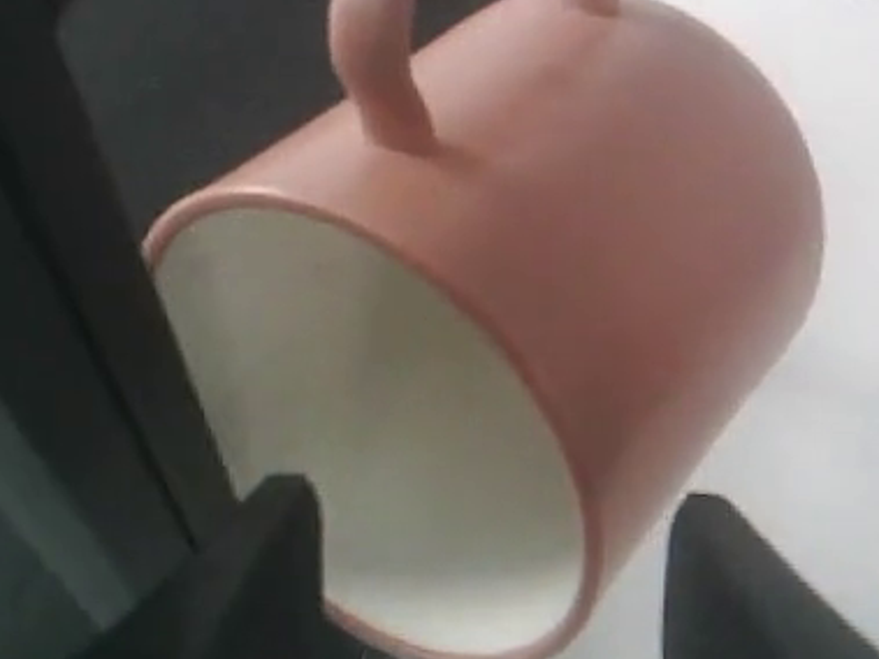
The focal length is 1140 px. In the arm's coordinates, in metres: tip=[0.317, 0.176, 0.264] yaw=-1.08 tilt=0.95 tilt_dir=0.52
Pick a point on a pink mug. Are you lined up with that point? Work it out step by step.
Pink mug: pixel (574, 249)
Where the gripper would land if lowered vertically: below the image
Offset right in the image ≈ 0.012 m
Offset up in the image ≈ 0.049 m
Image right, in the arm's axes = (cos(yaw), sin(yaw)) = (cos(-1.08), sin(-1.08)) = (0.471, -0.882)
Image up, in the arm's axes = (-sin(yaw), cos(yaw)) = (0.882, 0.471)
Move = offset right × image right + offset up × image up = 0.012 × (0.471, -0.882) + 0.049 × (0.882, 0.471) = (0.049, 0.012) m
Goal = tip + move = (0.317, 0.176) + (0.049, 0.012) = (0.366, 0.188) m
Distance to move = √(0.049² + 0.012²) = 0.050 m
Lined up (within 0.02 m)? 0.050 ≥ 0.02, so no
